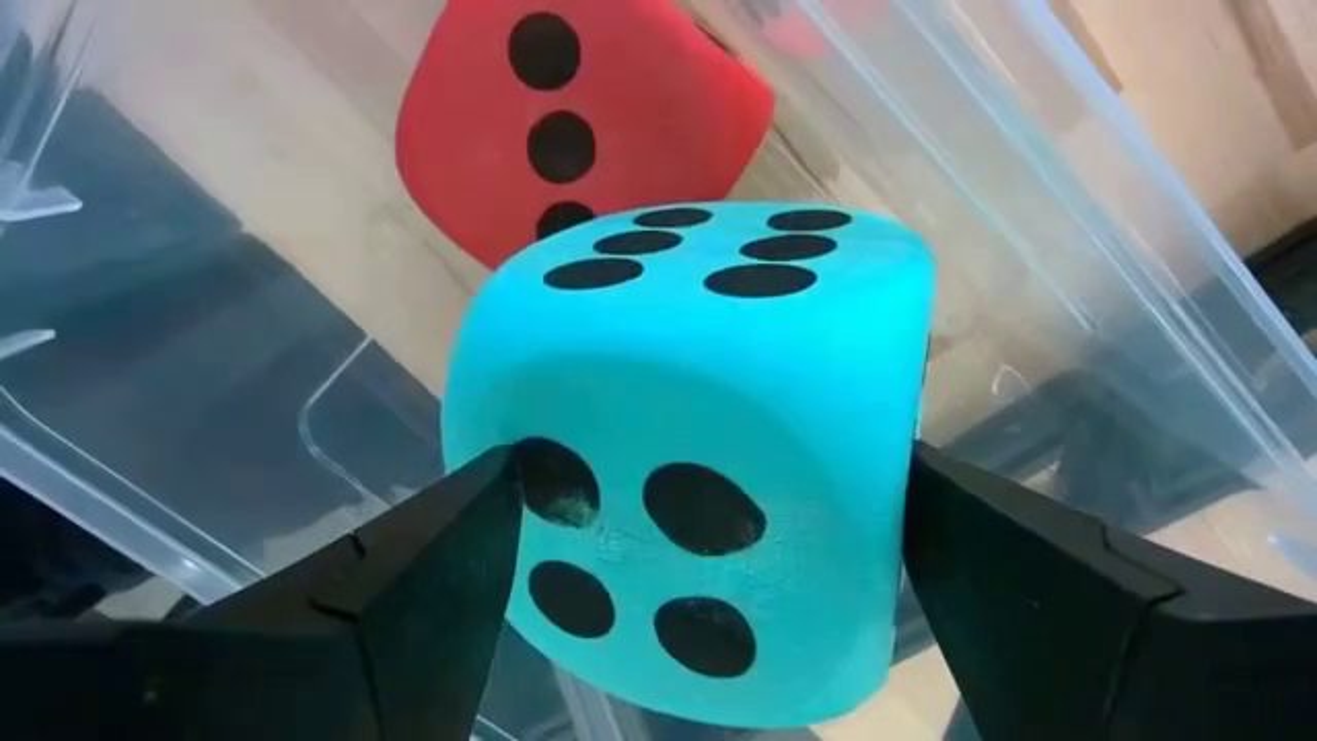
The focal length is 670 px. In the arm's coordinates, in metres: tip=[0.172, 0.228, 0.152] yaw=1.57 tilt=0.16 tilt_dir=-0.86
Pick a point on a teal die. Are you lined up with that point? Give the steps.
Teal die: pixel (692, 340)
Going straight down, the gripper lands at: (720, 481)
Error right in the image ≈ -0.005 m
Error up in the image ≈ 0.027 m
Image right, in the arm's axes = (cos(yaw), sin(yaw)) = (cos(1.57), sin(1.57)) = (0.001, 1.000)
Image up, in the arm's axes = (-sin(yaw), cos(yaw)) = (-1.000, 0.001)
Move = error right × image right + error up × image up = -0.005 × (0.001, 1.000) + 0.027 × (-1.000, 0.001) = (-0.027, -0.005) m
Target = tip + move = (0.172, 0.228) + (-0.027, -0.005) = (0.145, 0.223) m
Distance to move = √((-0.027)² + (-0.005)²) = 0.027 m
Lined up (within 0.02 m)? 0.027 ≥ 0.02, so no
